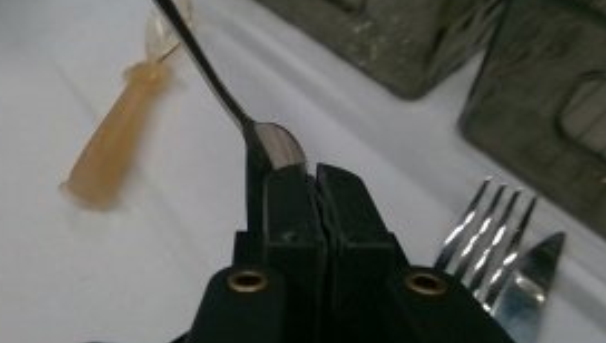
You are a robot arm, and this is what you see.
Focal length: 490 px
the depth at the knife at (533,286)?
Approximately 0.176m

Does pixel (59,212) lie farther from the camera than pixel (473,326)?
Yes

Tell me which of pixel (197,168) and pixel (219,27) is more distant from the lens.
Pixel (219,27)

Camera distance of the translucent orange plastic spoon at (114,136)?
Approximately 0.204m

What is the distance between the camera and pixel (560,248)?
Approximately 0.183m

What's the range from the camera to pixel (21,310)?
Approximately 0.173m

